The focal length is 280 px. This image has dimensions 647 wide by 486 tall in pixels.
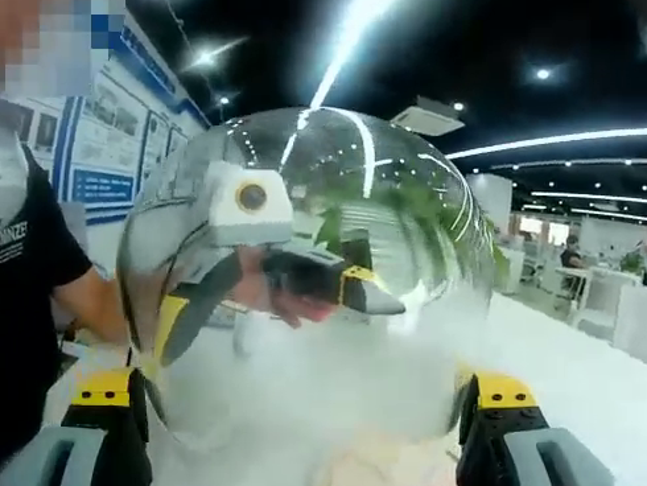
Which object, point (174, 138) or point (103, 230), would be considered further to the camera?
point (174, 138)

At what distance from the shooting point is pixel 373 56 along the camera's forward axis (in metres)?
2.570

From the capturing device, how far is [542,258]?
392.6cm

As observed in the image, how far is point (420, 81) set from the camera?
285.1 centimetres

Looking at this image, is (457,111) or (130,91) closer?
(130,91)

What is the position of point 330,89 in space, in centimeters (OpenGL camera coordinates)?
(13.0, 215.2, -349.6)

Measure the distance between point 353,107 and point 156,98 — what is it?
283.5cm

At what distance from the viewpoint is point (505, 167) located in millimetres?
4516

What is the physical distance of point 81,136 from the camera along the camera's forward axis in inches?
50.97

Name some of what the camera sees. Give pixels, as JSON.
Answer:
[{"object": "clear dome cover", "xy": [313, 277]}]

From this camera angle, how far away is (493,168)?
186.38 inches

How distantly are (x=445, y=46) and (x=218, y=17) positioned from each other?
2.306 metres

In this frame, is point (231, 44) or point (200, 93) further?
point (200, 93)

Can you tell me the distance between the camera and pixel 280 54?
268.9cm

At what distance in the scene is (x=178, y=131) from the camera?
10.807 ft

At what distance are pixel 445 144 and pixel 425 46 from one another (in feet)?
8.220

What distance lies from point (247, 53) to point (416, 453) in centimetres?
364.5

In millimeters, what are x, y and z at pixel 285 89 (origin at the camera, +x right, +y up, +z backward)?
(-509, 2202, -3539)
